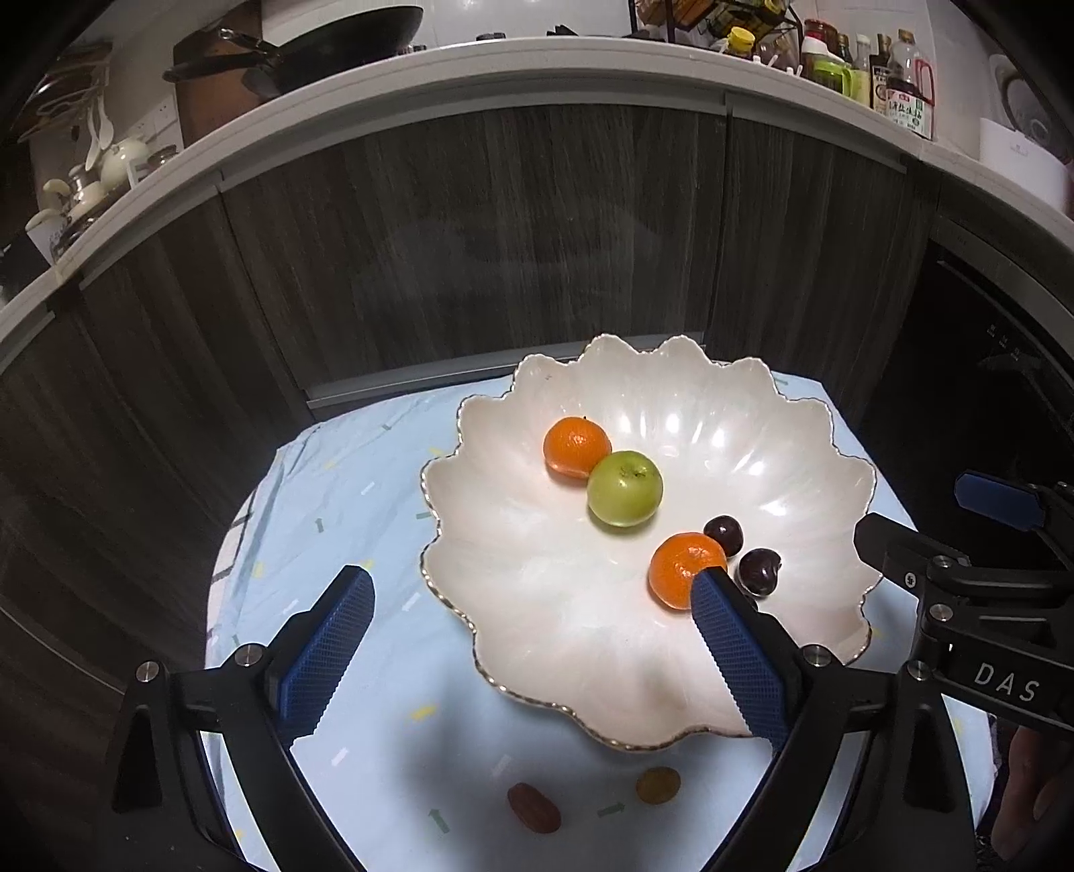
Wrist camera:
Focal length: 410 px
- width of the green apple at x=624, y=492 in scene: 0.047 meters.
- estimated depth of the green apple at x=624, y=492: 0.245 meters.
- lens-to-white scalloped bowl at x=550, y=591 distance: 0.246 meters.
